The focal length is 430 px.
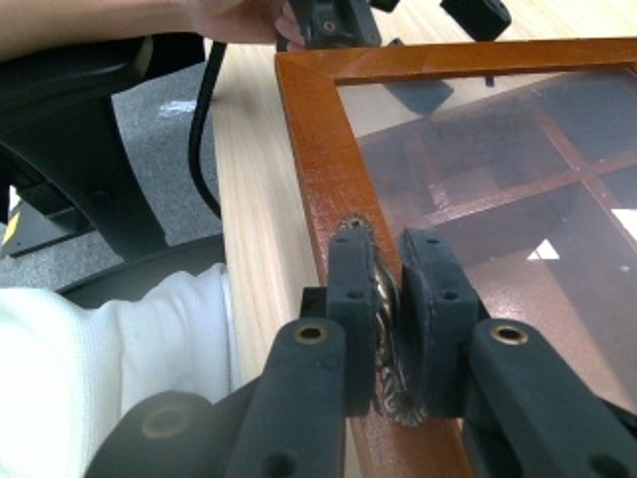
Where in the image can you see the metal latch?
(383, 329)

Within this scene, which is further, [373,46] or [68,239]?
[68,239]

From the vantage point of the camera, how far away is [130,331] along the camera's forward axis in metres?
0.346

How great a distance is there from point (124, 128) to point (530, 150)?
5.864 feet

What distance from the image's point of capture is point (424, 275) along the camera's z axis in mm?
86

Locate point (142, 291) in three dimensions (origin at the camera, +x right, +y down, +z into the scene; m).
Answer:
(-0.192, 0.058, 0.485)

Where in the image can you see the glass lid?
(562, 200)

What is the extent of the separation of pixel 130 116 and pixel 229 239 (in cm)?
167.7

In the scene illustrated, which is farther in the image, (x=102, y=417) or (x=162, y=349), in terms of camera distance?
(x=162, y=349)

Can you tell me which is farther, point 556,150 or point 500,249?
point 556,150

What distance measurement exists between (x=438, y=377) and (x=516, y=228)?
4.27 inches

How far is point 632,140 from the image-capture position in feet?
0.627

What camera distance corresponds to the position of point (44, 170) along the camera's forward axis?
0.418 m

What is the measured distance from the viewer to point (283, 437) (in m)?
0.052

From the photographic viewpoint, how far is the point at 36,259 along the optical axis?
140.5 centimetres

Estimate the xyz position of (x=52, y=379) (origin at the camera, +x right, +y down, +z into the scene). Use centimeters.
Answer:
(-17.6, 9.3, 29.6)

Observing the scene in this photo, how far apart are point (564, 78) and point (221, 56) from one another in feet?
0.870

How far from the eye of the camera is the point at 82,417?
279 mm

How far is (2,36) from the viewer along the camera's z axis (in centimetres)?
33.3
